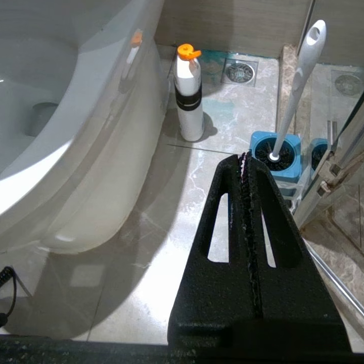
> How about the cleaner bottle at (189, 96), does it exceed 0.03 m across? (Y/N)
Y.
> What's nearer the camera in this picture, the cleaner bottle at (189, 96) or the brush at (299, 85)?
The brush.
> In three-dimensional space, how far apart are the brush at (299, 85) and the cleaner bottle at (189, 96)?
0.288 m.
